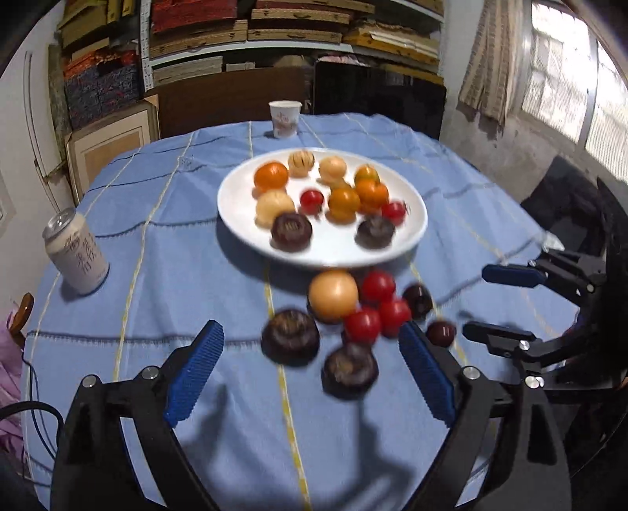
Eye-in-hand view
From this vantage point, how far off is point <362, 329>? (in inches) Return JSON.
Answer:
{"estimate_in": 6.8}
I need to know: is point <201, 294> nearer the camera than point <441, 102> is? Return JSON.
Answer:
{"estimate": true}
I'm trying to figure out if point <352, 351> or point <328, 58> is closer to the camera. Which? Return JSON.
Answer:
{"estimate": "point <352, 351>"}
